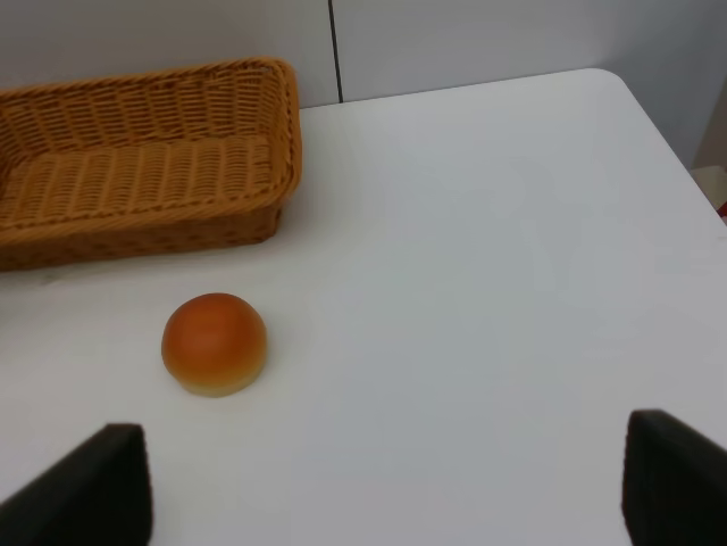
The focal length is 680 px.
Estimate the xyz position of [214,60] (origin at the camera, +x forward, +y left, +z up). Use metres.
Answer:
(0.613, 0.131, 0.193)

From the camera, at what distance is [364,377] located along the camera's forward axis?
1.472ft

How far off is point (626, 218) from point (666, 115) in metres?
0.258

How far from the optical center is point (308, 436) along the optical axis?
0.423 metres

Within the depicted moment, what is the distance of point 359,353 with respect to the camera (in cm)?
46.2

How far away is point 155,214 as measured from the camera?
1.568 feet

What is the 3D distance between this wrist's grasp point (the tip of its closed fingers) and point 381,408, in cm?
31.6

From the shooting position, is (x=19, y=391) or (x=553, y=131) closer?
(x=19, y=391)

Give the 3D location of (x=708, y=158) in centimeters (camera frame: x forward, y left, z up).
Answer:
(77.5, -38.8, 13.4)

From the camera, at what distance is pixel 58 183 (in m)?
0.601

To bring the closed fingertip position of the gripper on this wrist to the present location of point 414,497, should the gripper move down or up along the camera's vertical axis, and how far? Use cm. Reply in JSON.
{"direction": "down", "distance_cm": 9.4}

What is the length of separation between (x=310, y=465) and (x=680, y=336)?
0.252m

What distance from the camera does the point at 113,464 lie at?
0.111 metres

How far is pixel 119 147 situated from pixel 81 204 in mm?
78

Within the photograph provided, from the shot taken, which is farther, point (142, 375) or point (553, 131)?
point (553, 131)

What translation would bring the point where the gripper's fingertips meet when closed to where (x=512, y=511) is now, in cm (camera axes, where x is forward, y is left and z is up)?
(26.1, -7.8, -9.8)

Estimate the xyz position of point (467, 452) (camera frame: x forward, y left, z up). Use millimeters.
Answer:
(406, -62, -103)

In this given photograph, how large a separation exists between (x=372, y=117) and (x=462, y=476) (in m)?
0.366

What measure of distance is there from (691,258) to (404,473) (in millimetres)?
262

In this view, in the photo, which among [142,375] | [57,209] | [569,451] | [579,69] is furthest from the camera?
[579,69]

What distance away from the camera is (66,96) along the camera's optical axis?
23.33 inches

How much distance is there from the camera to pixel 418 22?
0.607 metres

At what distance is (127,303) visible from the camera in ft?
1.677

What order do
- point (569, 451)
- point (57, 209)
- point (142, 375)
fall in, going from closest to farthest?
point (569, 451), point (142, 375), point (57, 209)

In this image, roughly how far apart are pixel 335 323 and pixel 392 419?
3.41 inches

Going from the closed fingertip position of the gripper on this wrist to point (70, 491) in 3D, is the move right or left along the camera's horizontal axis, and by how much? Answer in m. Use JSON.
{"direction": "left", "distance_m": 0.046}

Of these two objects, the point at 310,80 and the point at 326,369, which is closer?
the point at 326,369
